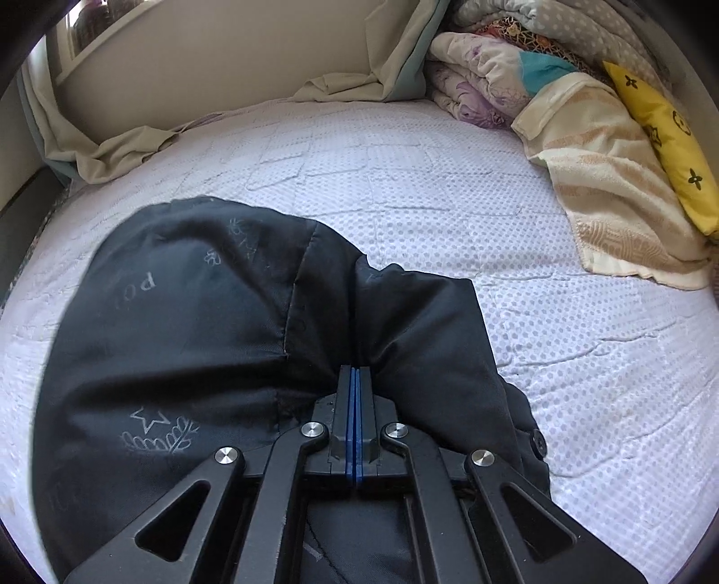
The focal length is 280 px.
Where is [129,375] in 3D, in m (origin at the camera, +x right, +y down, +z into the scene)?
(-0.100, 0.030, 0.090)

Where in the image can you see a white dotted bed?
(450, 189)

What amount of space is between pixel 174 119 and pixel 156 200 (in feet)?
1.735

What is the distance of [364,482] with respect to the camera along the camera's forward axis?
0.068 m

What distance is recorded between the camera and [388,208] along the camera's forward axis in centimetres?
22.8

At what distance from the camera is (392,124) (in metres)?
0.365

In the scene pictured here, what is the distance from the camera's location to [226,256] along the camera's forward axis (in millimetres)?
119

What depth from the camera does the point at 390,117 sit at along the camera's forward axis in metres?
0.387

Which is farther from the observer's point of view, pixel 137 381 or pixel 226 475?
pixel 137 381

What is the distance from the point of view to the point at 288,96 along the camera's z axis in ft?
1.960

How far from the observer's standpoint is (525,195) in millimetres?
233

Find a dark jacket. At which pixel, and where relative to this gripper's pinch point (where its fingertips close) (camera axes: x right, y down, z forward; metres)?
(180,337), offset (-0.077, -0.024, -0.026)

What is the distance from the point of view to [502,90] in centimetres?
26.1

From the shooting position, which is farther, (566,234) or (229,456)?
(566,234)

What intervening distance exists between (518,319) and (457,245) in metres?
0.075

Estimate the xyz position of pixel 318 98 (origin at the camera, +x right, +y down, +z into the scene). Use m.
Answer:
(-0.087, -0.500, 0.519)

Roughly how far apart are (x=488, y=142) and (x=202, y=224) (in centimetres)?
38.3

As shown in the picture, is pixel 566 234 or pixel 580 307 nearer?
pixel 580 307

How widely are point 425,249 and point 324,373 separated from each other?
5.05 inches
